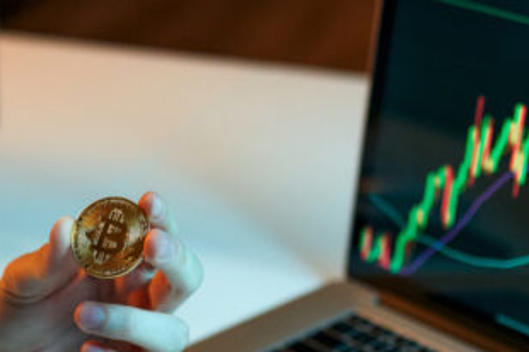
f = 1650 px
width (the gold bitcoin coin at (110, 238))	40 mm
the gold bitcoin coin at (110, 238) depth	802 mm
